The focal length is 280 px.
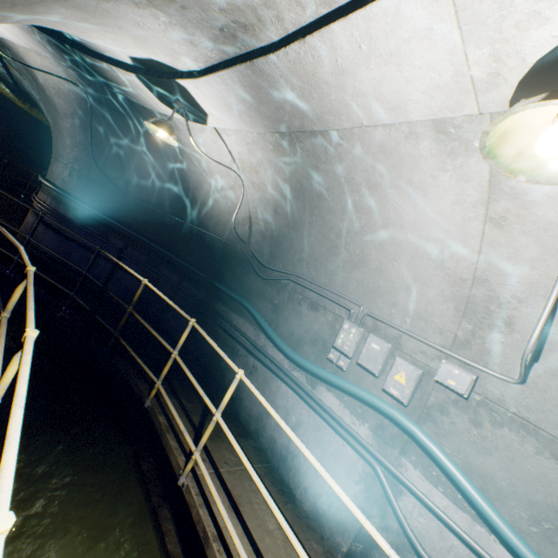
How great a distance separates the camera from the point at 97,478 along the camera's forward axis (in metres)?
3.50

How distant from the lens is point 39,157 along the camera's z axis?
48.5 feet

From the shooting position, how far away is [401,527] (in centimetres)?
271

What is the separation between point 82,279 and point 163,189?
8.05ft

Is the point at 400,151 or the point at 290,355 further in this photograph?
the point at 290,355

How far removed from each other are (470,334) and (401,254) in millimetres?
1015

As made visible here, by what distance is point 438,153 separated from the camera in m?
2.20

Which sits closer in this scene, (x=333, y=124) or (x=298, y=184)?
(x=333, y=124)

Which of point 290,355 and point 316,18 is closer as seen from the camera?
point 316,18

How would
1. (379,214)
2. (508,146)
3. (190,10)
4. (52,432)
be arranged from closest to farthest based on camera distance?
1. (508,146)
2. (190,10)
3. (379,214)
4. (52,432)

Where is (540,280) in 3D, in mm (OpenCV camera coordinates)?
(2014, 10, 2145)

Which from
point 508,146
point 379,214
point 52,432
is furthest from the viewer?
point 52,432

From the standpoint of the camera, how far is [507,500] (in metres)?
2.29

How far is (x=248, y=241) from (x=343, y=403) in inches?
123

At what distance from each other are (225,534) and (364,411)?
1.85 m

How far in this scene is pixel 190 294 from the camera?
578 cm

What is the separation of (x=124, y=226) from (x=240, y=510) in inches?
234

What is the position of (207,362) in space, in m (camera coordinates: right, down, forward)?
(-1.35, 1.57, 5.25)

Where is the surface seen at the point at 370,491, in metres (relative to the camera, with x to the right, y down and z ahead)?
(0.98, 2.28, 2.99)

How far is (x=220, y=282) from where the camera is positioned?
5.45 meters

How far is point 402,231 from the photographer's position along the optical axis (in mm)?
2945

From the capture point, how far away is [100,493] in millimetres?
3342

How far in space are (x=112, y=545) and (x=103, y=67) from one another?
236 inches
